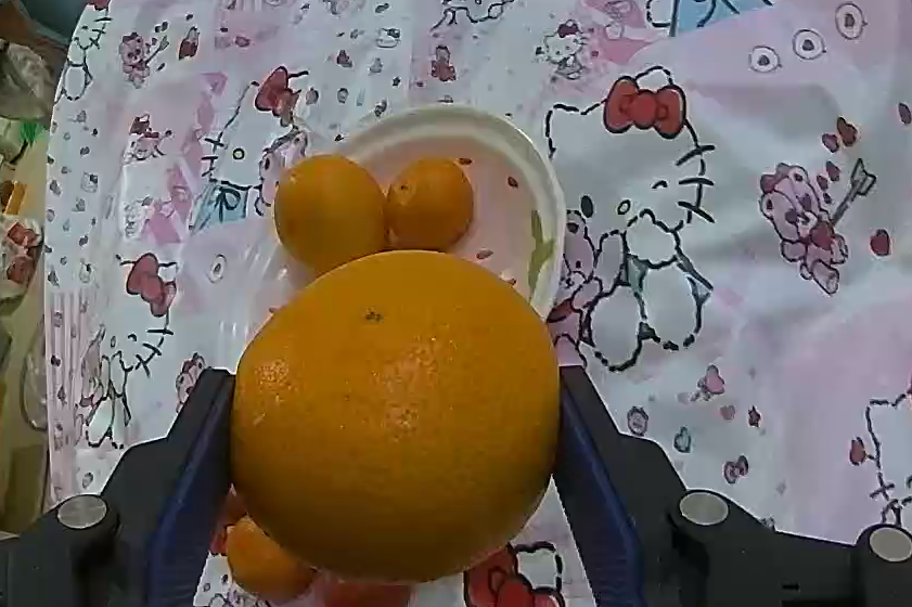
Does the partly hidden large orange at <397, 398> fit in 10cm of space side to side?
Yes.
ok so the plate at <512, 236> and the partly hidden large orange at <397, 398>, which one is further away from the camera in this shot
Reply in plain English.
Looks like the plate.
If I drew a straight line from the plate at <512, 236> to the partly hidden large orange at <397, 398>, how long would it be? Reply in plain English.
I'd say 21.4cm.
